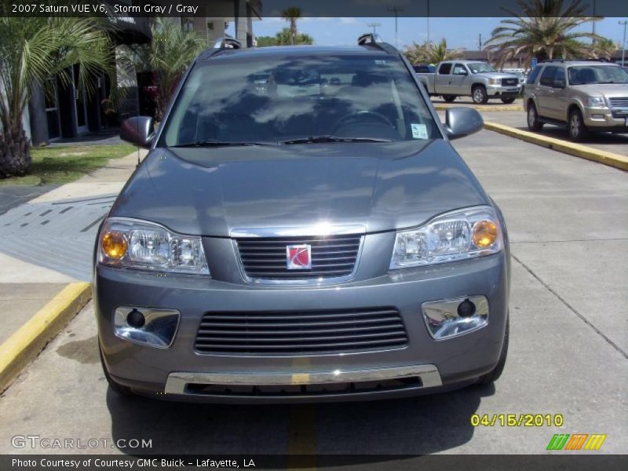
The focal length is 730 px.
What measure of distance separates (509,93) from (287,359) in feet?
97.2

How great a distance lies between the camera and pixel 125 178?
452 inches

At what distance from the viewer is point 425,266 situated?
3.27 metres

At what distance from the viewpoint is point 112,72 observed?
13852 mm

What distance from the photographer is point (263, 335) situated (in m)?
3.12

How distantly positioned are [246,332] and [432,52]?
5673cm

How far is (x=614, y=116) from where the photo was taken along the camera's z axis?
50.6 ft

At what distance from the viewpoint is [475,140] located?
57.0 feet

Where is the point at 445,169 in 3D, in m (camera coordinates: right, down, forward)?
(0.69, -0.34, 3.83)

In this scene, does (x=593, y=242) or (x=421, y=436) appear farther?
(x=593, y=242)

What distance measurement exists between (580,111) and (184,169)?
14.0m

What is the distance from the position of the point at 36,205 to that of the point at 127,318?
6.66 meters

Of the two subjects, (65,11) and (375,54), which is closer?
(375,54)

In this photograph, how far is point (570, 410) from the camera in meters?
3.81

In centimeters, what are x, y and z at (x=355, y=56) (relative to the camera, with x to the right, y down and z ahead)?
(30, -125, 512)

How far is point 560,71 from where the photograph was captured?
675 inches

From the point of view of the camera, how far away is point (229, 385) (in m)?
3.20

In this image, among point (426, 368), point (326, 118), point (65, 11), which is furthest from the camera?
point (65, 11)

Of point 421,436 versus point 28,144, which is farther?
point 28,144

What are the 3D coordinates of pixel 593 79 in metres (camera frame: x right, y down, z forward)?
(6.37, -3.56, 16.64)

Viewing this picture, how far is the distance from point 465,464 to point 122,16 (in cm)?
1584

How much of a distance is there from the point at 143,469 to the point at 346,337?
1.17 meters

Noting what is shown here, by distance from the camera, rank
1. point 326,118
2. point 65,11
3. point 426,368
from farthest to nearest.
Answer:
point 65,11, point 326,118, point 426,368
